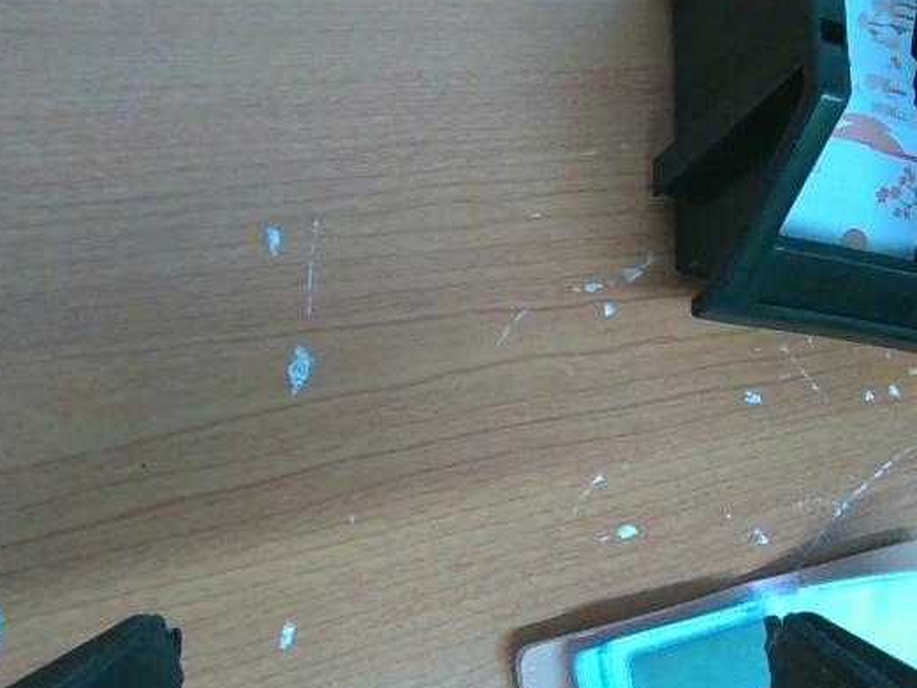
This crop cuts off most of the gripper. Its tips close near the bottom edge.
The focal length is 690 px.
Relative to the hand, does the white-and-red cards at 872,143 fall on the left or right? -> With the gripper as reference, the white-and-red cards at 872,143 sit to the right.
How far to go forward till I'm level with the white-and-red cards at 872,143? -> In the pointing direction, the distance still to close between the jaws and the white-and-red cards at 872,143 is 0.192 meters.
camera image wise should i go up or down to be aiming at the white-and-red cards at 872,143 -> In the camera picture, the vertical way to aim at the white-and-red cards at 872,143 is up.
